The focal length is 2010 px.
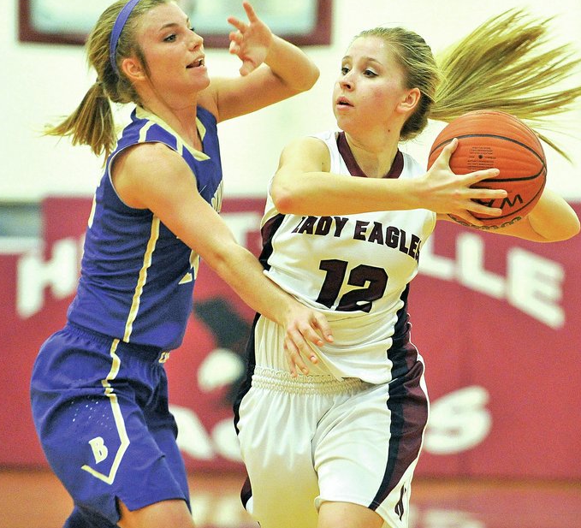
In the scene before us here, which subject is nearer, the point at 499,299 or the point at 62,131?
the point at 62,131

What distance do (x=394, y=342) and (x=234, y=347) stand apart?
26.5 ft

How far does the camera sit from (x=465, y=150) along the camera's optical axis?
5.05 metres

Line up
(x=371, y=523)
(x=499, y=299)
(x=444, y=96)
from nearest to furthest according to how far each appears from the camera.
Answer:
1. (x=371, y=523)
2. (x=444, y=96)
3. (x=499, y=299)

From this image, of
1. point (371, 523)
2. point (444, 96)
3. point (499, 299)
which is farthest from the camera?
point (499, 299)

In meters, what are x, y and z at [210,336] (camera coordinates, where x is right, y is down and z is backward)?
(-0.55, 0.50, -13.94)

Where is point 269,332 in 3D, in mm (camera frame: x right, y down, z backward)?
(-61, 202, -5944)

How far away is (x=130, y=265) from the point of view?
18.5 feet

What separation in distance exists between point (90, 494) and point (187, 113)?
1283 mm

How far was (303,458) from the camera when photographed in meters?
5.65

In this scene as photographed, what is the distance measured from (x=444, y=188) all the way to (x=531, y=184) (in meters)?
0.52

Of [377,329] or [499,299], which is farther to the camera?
[499,299]

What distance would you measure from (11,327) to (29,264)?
469 millimetres

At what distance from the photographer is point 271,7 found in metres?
13.7

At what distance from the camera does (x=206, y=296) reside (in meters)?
14.0

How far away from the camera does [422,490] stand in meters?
13.2

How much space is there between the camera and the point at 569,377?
13.9 m

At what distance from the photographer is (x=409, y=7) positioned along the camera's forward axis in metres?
15.5

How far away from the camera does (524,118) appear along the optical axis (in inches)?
267

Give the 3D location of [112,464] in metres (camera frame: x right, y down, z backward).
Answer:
(-0.47, 0.53, -5.31)

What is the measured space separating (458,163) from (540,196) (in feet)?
1.59

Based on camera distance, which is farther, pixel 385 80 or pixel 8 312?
pixel 8 312

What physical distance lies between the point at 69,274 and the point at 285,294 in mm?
9035
